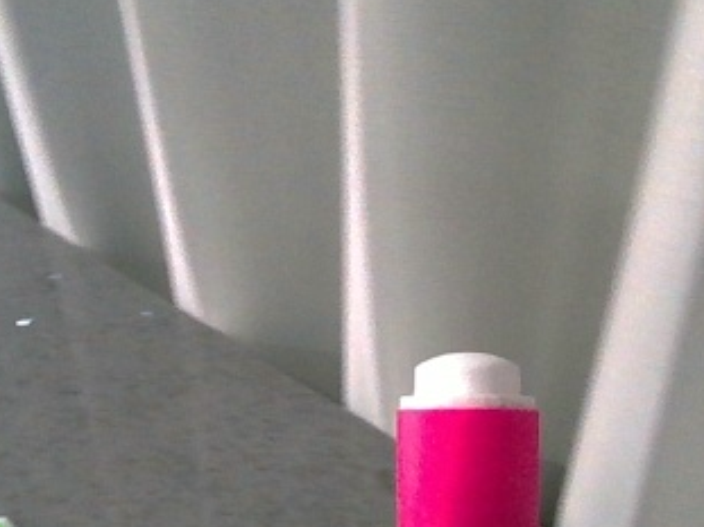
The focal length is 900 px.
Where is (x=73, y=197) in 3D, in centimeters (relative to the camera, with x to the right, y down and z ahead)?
(-19.1, -4.4, 63.1)

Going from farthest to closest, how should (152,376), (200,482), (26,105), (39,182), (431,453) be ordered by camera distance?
1. (39,182)
2. (26,105)
3. (152,376)
4. (200,482)
5. (431,453)

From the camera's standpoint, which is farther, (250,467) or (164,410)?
(164,410)

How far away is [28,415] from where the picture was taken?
0.502m

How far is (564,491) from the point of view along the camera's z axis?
1.389 ft

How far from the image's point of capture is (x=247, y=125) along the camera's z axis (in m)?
0.468

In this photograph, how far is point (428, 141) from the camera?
37.0 cm

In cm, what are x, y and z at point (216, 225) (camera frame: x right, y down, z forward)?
(-7.6, -2.1, 51.6)

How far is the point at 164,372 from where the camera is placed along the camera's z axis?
52.9 centimetres

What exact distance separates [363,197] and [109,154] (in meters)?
0.269

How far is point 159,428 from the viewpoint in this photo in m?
0.489

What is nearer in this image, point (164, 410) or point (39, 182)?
point (164, 410)

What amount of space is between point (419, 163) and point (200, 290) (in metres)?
0.220

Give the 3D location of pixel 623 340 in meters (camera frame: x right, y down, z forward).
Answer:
(0.101, 0.029, 0.333)

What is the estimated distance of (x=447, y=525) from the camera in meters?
0.087

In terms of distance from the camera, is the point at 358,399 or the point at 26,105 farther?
the point at 26,105

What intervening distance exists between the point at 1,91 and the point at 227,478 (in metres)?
0.366

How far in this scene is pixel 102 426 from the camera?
49.2cm

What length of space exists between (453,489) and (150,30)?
0.409 m

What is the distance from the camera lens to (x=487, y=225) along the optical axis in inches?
15.66

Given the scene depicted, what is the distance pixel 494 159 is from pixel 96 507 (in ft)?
0.838

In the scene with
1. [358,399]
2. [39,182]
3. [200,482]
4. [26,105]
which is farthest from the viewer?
[39,182]
